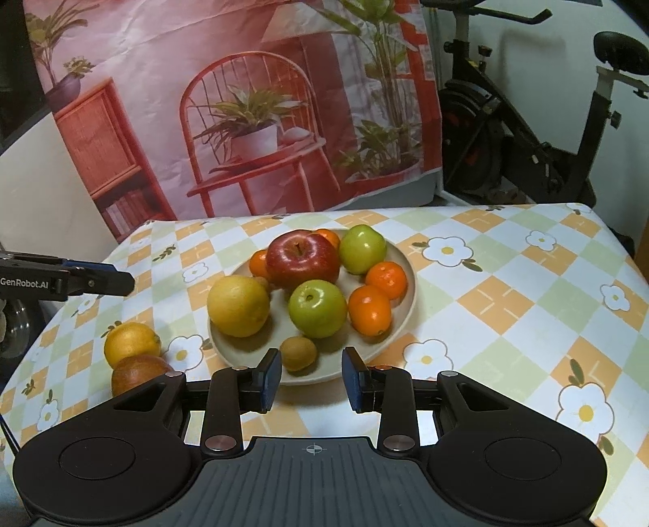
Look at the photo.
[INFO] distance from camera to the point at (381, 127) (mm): 950
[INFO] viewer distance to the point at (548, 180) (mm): 757
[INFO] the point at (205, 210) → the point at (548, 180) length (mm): 1159
